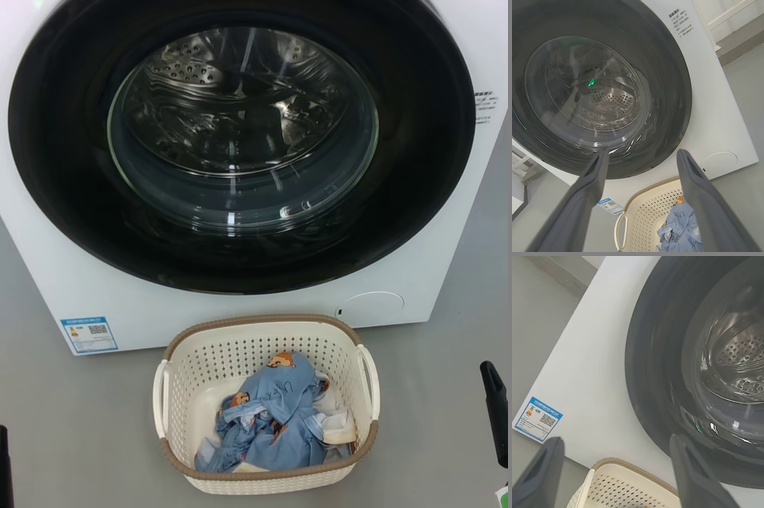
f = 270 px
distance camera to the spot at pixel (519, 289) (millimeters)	866
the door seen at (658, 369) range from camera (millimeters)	384
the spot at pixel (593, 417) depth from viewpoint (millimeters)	482
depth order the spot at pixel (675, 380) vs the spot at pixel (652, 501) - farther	spot at pixel (652, 501)
